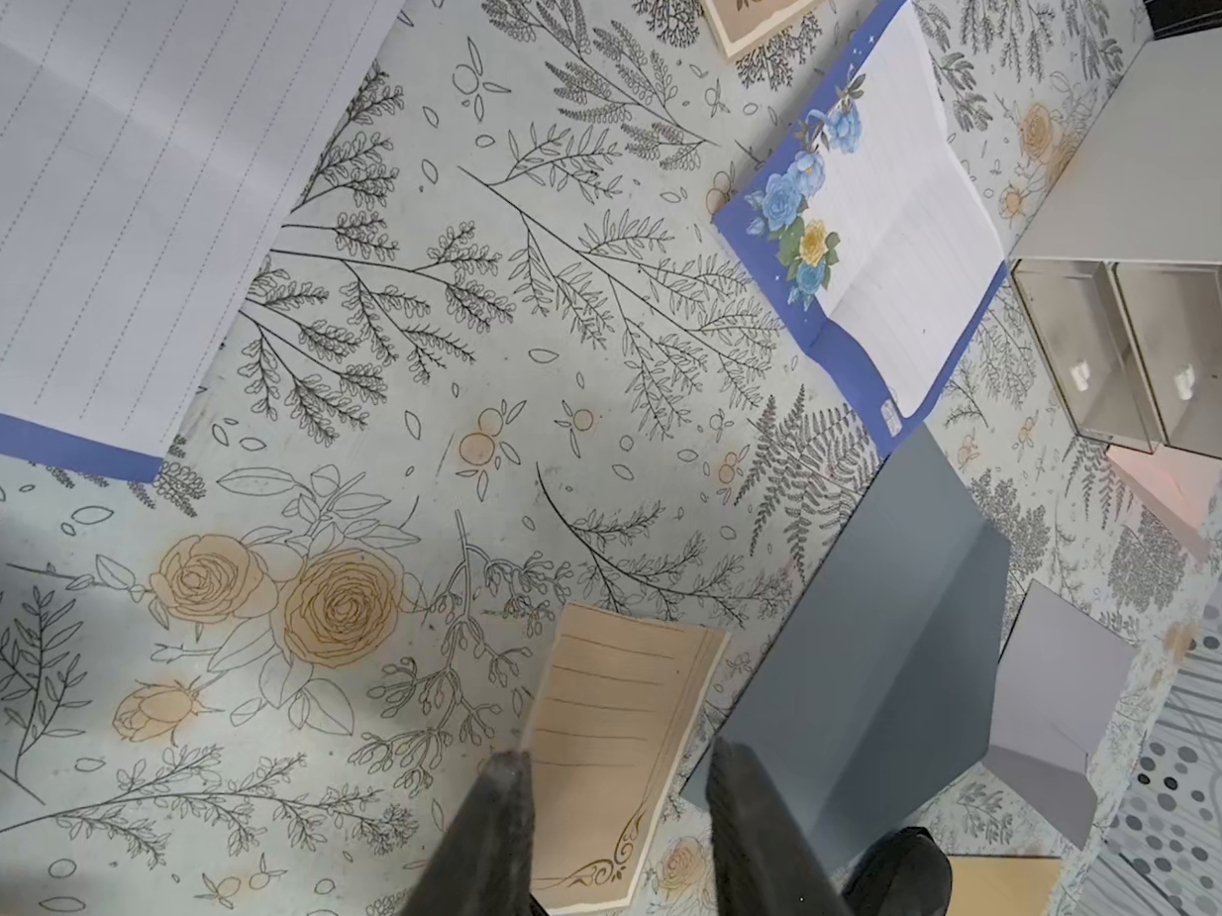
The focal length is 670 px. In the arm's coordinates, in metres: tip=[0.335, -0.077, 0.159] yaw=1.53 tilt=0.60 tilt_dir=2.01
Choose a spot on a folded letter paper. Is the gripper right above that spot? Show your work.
Folded letter paper: pixel (614, 727)
Spot straight below the gripper: (375, 476)
Error right in the picture ≈ 0.091 m
Error up in the picture ≈ -0.122 m
Picture right, in the arm's axes = (cos(yaw), sin(yaw)) = (cos(1.53), sin(1.53)) = (0.041, 0.999)
Picture up, in the arm's axes = (-sin(yaw), cos(yaw)) = (-0.999, 0.041)
Move = error right · picture right + error up · picture up = 0.091 · (0.041, 0.999) + (-0.122) · (-0.999, 0.041) = (0.126, 0.086) m
Target = tip + move = (0.335, -0.077) + (0.126, 0.086) = (0.461, 0.009) m
Length of the move = √(0.126² + 0.086²) = 0.153 m
Lined up (within 0.02 m)? 0.153 ≥ 0.02, so no
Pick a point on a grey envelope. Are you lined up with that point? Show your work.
Grey envelope: pixel (881, 625)
Spot straight below the gripper: (375, 476)
Error right in the picture ≈ 0.264 m
Error up in the picture ≈ -0.126 m
Picture right, in the arm's axes = (cos(yaw), sin(yaw)) = (cos(1.53), sin(1.53)) = (0.041, 0.999)
Picture up, in the arm's axes = (-sin(yaw), cos(yaw)) = (-0.999, 0.041)
Move = error right · picture right + error up · picture up = 0.264 · (0.041, 0.999) + (-0.126) · (-0.999, 0.041) = (0.137, 0.259) m
Target = tip + move = (0.335, -0.077) + (0.137, 0.259) = (0.472, 0.182) m
Length of the move = √(0.137² + 0.259²) = 0.293 m
Lined up (within 0.02 m)? 0.293 ≥ 0.02, so no
